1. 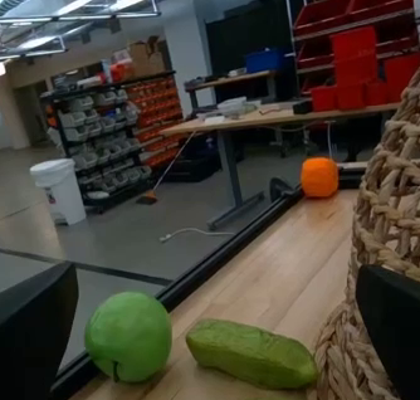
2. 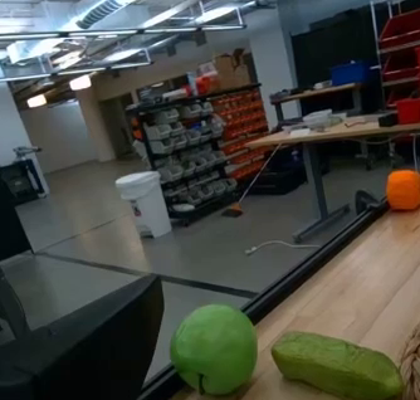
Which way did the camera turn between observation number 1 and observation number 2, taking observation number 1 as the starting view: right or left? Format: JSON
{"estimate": "left"}
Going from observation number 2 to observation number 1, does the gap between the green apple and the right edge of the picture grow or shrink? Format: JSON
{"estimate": "grow"}
